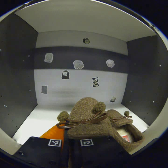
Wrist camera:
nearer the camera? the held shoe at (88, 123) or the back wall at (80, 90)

The held shoe is nearer the lens.

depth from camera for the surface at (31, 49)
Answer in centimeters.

Approximately 22 cm.

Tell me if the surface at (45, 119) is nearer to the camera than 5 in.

no

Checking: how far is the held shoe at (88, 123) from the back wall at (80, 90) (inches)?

Somewhere around 10 in.

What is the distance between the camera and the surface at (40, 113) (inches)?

It's about 10 in away.

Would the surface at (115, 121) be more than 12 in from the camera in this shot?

no

